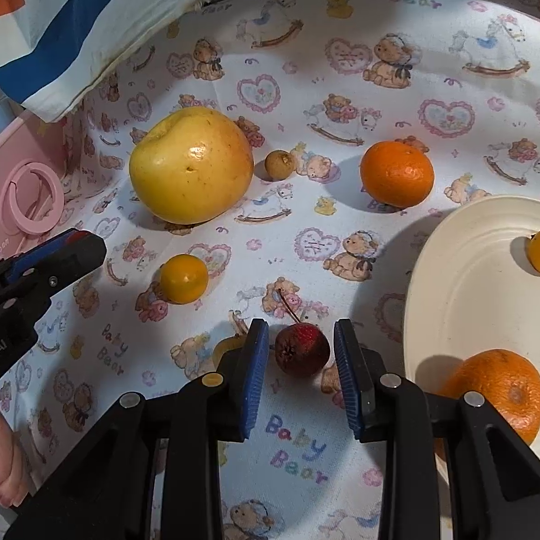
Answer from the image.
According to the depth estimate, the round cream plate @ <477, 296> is 135 millimetres from the camera.
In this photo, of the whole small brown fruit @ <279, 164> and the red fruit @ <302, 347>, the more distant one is the whole small brown fruit.
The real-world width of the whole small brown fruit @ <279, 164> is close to 23 millimetres.
